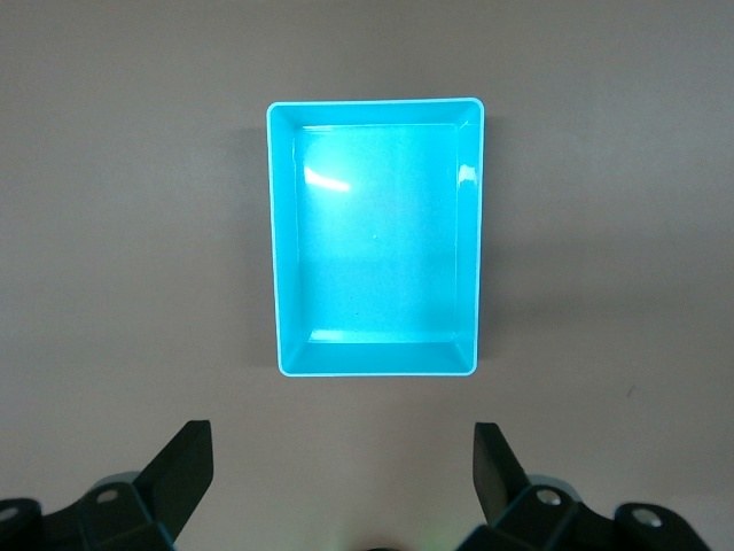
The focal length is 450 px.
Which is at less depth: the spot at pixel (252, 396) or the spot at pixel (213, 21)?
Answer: the spot at pixel (213, 21)
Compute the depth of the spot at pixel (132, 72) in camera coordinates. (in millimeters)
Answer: ~579 mm
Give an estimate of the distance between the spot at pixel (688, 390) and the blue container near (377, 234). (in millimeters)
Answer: ~509 mm
